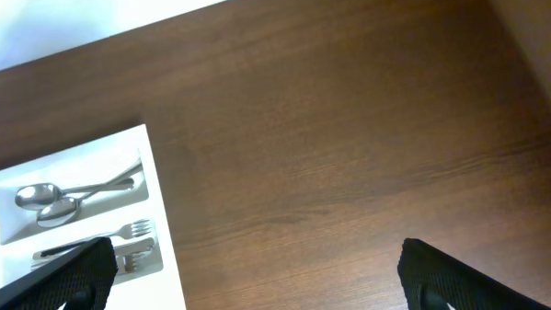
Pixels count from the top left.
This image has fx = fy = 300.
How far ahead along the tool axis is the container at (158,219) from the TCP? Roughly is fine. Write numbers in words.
twenty-seven centimetres
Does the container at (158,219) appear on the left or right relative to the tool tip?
left
